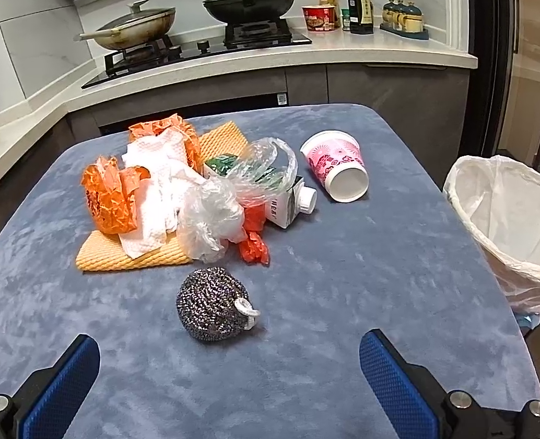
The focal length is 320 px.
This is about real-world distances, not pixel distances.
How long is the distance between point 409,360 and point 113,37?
44.89 inches

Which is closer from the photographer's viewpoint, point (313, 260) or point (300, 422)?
point (300, 422)

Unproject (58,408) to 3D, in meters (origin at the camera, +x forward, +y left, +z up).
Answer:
(0.065, 0.059, -0.054)

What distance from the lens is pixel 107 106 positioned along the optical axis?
2.757 feet

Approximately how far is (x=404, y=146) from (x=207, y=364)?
440mm

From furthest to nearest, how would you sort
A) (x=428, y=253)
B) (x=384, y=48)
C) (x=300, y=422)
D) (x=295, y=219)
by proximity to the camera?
(x=384, y=48) → (x=295, y=219) → (x=428, y=253) → (x=300, y=422)

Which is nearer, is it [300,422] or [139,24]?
[300,422]

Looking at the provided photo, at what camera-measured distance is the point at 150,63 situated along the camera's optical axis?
36.57 inches

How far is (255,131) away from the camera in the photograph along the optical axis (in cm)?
55.4

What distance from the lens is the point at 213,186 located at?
0.270 m

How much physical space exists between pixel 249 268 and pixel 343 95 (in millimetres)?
750

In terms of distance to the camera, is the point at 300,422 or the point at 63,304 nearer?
the point at 300,422

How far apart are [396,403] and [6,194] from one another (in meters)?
0.805

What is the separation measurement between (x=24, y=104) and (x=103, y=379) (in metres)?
0.983

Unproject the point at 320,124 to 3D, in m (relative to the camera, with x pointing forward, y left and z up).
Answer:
(0.560, -0.095, 0.172)

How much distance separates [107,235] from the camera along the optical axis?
34.5 cm

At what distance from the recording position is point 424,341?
239 millimetres

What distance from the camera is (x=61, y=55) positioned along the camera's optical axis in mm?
957

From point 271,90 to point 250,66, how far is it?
94 mm

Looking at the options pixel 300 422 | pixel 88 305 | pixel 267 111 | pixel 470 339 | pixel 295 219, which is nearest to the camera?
pixel 300 422

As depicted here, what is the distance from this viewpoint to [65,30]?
0.966 m

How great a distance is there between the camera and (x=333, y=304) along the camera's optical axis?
10.85 inches

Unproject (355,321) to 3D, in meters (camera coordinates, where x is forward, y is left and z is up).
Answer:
(0.260, -0.075, -0.085)
